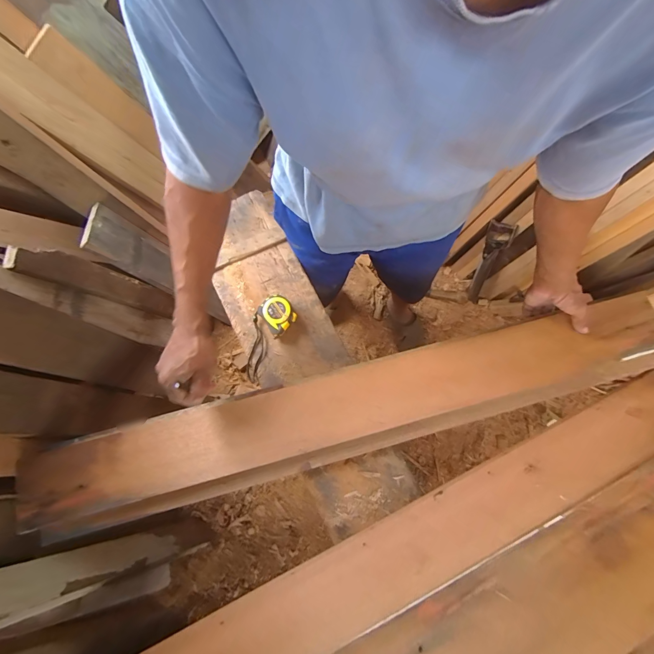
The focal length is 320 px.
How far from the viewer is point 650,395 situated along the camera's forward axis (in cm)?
63.1

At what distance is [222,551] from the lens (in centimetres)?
89.1

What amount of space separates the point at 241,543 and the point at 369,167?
99.6 centimetres

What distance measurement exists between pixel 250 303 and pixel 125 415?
1.304ft

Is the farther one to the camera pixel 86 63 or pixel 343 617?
pixel 86 63

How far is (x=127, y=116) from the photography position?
0.88 metres

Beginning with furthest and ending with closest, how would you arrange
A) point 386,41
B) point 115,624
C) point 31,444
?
point 115,624 > point 31,444 > point 386,41

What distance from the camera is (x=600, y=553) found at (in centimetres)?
54.5

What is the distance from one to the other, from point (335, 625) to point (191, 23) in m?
0.73

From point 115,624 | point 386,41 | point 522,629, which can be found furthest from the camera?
point 115,624

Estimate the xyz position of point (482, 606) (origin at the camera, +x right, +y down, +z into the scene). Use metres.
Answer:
(0.254, 0.456, 0.530)

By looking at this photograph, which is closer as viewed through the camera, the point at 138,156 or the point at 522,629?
the point at 522,629

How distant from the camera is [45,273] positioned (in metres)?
0.66

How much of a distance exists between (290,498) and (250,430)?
51.4 cm

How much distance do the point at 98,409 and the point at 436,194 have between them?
768mm

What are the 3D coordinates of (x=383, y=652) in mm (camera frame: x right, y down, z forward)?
(88, 512, 511)

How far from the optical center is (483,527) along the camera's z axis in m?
0.57

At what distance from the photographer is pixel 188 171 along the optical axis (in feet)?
1.24

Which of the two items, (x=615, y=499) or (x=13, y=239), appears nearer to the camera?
(x=615, y=499)

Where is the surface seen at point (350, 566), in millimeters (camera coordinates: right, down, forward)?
(39, 397, 537)

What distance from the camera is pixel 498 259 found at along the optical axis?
1275mm

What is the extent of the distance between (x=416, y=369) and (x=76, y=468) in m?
0.62

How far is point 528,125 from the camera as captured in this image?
274mm
